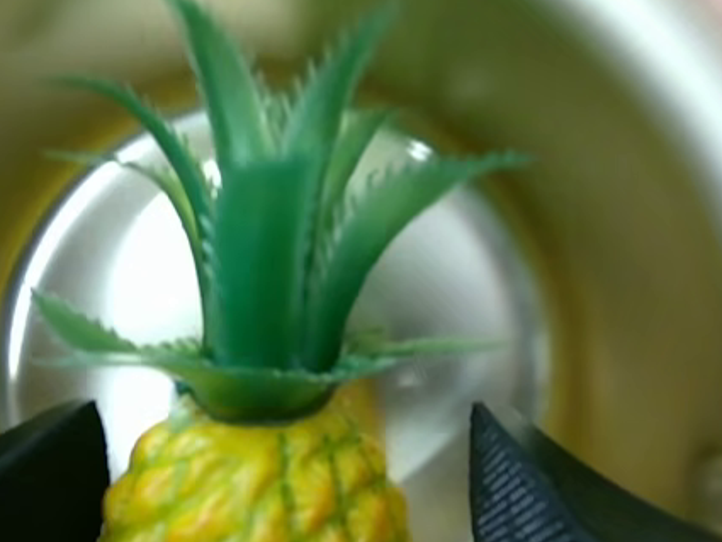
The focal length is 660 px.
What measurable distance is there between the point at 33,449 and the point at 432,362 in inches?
3.69

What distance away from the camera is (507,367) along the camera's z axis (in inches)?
6.30

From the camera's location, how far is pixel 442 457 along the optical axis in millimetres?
161

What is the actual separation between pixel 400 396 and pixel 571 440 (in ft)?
0.137

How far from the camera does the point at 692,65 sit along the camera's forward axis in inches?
3.32

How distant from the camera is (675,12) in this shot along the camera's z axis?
0.274ft

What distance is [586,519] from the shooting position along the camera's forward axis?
7.2 centimetres

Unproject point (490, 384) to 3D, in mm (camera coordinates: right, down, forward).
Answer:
(31, 27, 160)

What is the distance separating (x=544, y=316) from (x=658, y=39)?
0.085 metres

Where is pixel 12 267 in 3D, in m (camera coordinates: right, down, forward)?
(-0.086, -0.001, 0.161)

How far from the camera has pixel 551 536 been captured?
0.256 feet

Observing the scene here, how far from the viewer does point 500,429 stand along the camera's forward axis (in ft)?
0.339

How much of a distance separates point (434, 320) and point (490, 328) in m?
0.014

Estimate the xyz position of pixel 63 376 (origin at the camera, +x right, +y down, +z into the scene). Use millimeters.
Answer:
(-74, 26, 164)

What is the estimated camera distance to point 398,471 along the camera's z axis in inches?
6.36

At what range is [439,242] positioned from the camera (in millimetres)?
161
